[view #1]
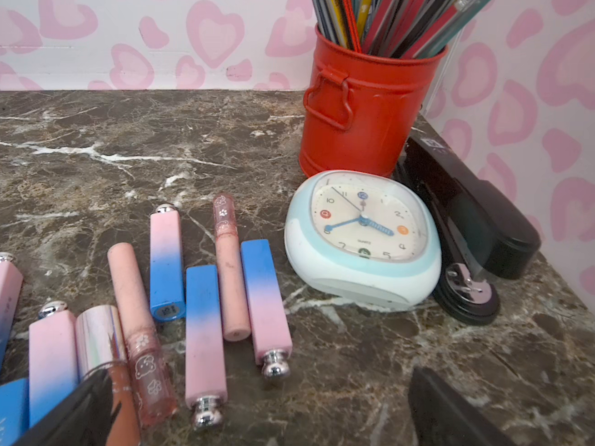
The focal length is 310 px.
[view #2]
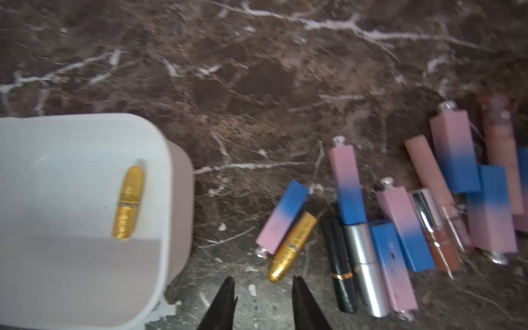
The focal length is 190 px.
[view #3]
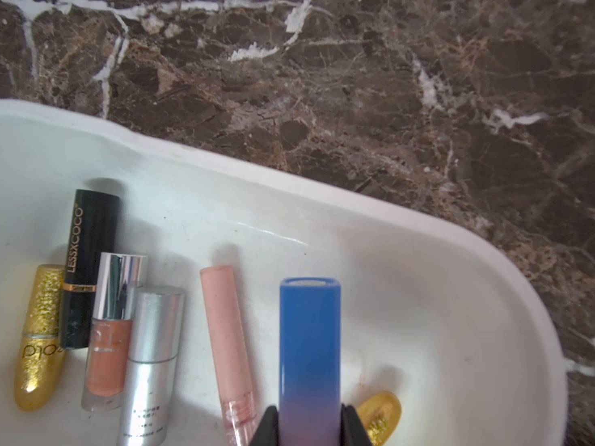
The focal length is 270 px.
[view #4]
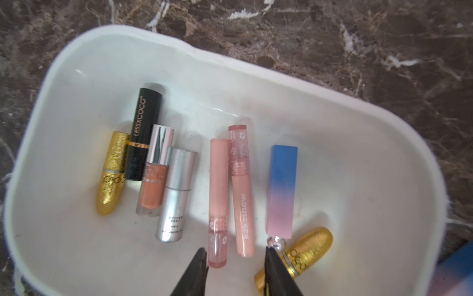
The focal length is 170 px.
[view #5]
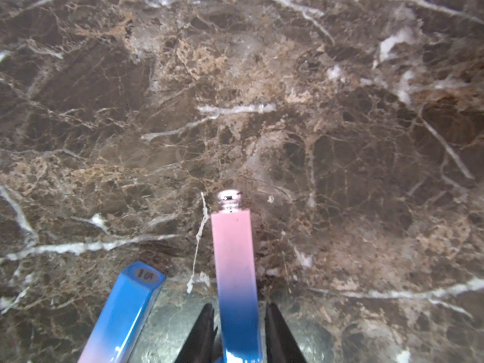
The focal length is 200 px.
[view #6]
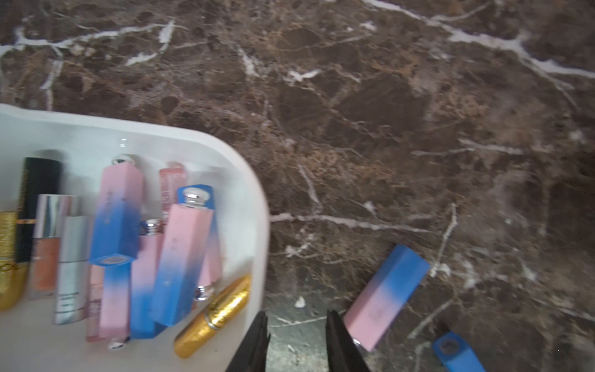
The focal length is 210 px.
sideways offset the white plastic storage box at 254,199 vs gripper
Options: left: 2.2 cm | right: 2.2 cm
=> left: 2.2 cm
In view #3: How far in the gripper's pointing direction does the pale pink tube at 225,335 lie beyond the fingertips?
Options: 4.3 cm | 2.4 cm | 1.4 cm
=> 4.3 cm
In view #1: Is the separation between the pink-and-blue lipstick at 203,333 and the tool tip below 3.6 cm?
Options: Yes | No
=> No
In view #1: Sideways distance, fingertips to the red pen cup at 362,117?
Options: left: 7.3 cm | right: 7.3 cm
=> right: 7.3 cm
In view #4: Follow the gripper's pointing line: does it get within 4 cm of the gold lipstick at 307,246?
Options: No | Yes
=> No
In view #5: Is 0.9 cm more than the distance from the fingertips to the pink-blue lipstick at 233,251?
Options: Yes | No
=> No
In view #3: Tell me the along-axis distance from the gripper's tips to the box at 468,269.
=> 1.4 cm
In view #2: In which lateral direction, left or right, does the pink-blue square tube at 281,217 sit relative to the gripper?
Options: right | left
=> right
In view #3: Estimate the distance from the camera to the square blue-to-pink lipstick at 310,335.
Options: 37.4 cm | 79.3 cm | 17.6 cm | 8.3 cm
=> 8.3 cm
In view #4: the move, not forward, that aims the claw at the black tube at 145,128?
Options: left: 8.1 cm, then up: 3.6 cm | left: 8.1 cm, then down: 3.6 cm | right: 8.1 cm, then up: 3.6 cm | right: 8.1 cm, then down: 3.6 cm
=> left: 8.1 cm, then up: 3.6 cm
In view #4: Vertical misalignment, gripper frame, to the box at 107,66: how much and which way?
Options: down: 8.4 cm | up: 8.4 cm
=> up: 8.4 cm
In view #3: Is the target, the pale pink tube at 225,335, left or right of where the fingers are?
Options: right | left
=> left
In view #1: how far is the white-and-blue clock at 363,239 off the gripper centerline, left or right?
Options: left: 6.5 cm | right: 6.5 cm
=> right: 6.5 cm
